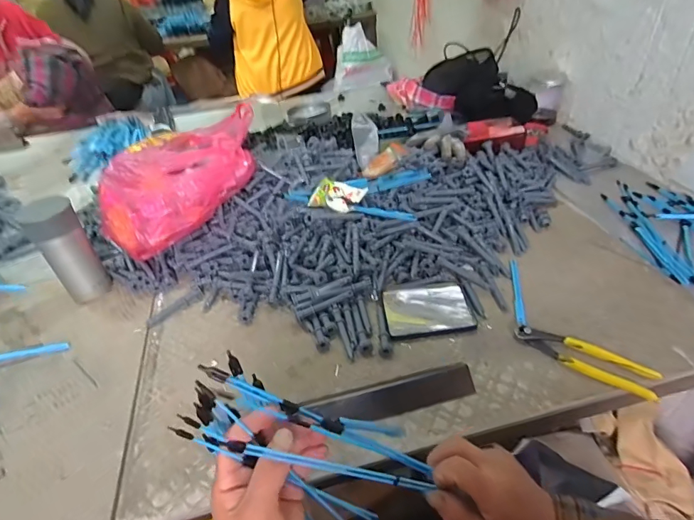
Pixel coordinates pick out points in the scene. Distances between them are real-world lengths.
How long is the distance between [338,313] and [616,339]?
37.8 cm

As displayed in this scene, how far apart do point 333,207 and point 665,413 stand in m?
0.81

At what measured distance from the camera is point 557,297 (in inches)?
24.43

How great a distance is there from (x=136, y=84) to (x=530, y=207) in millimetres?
1925

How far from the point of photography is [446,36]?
1.58 m

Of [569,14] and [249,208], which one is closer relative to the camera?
[249,208]

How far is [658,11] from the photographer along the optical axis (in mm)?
755

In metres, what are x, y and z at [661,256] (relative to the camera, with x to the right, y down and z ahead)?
(0.495, -0.005, 0.651)

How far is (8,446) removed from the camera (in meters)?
0.51

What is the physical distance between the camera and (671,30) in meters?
0.74

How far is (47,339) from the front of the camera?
63.8 centimetres

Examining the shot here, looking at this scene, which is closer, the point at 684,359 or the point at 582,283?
the point at 684,359

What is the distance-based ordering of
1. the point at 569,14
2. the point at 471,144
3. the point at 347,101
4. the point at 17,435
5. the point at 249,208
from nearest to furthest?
the point at 17,435, the point at 249,208, the point at 471,144, the point at 569,14, the point at 347,101

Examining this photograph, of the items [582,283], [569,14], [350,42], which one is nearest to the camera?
[582,283]

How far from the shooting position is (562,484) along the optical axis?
1006mm

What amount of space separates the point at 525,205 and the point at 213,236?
0.57 metres

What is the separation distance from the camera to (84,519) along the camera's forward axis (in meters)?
0.44

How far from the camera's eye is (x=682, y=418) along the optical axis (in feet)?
2.71

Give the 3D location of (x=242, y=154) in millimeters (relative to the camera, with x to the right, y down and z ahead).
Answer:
(-200, -201, 788)

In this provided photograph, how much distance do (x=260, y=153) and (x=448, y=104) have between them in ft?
1.72

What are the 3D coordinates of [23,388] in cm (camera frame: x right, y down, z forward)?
(-44.4, 17.6, 56.9)

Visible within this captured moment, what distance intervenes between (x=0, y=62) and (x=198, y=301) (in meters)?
1.28

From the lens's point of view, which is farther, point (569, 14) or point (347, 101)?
point (347, 101)
